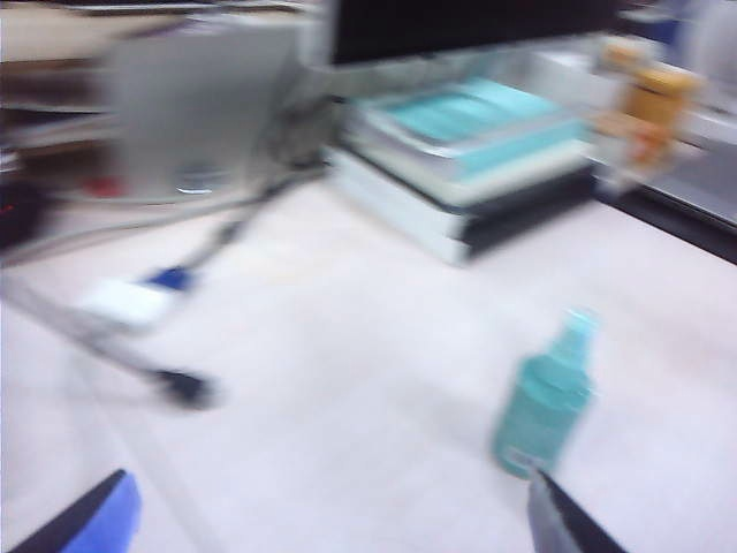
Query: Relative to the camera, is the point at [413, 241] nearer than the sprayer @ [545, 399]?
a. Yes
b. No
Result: b
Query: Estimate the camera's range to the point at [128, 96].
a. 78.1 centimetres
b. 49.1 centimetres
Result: b
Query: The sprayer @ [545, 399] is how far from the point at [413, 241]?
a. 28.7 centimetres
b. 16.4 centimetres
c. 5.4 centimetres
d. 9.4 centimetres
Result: a
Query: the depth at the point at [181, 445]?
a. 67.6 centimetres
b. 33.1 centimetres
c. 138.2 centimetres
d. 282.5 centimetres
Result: b
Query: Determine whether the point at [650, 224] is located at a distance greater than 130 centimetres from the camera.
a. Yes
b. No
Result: b
